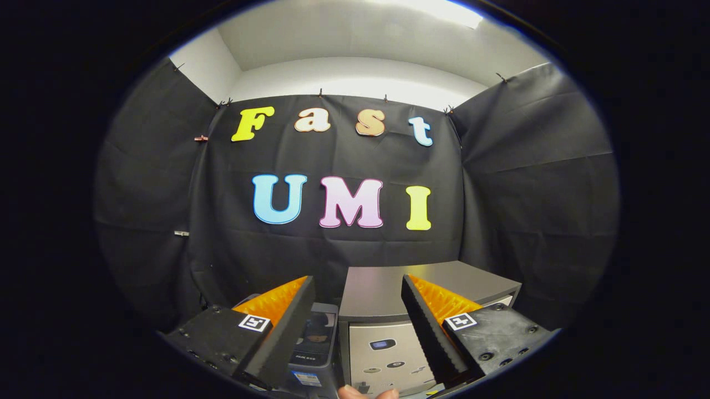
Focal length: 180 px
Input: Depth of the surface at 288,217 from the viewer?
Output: 94.9 cm
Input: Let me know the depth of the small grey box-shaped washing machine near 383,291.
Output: 34.1 cm
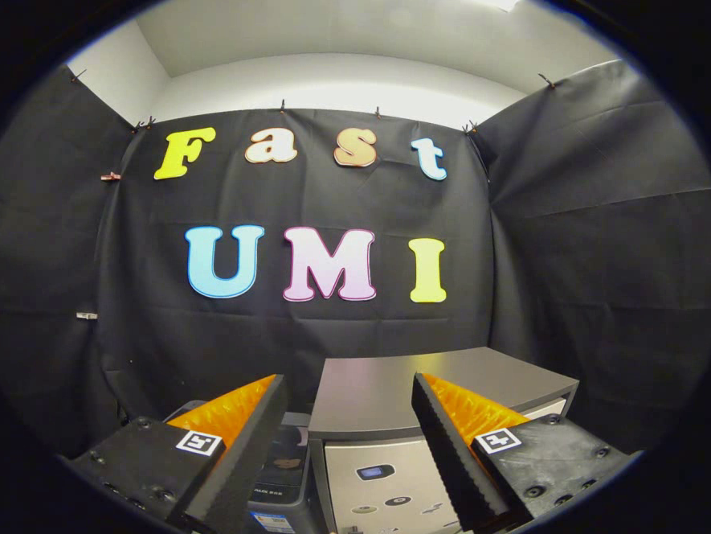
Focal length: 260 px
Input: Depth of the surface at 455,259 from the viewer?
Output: 109.4 cm
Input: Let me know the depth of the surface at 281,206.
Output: 101.4 cm
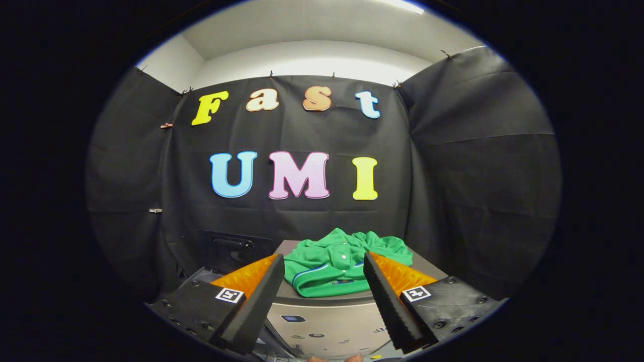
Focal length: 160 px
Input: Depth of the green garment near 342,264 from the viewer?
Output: 29.0 cm
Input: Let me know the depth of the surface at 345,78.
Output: 104.6 cm
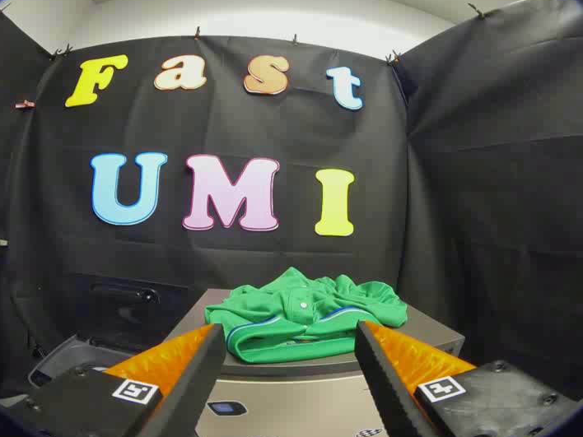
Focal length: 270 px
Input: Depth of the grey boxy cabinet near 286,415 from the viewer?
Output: 24.5 cm
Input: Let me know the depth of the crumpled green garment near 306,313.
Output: 33.2 cm
